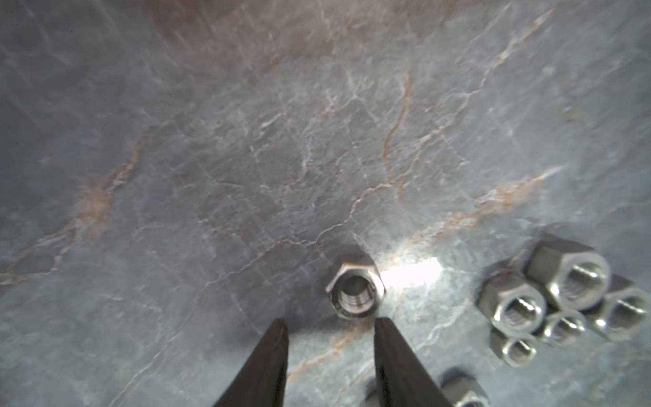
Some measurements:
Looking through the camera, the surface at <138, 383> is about 4.0 inches away.
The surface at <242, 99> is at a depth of 3.3 inches.
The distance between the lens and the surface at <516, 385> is 4.5 inches.
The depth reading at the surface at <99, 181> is 3.3 inches.
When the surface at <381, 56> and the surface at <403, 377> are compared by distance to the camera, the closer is the surface at <403, 377>.
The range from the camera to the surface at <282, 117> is 3.3 inches.
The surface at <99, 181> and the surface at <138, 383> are 3.3 inches apart.
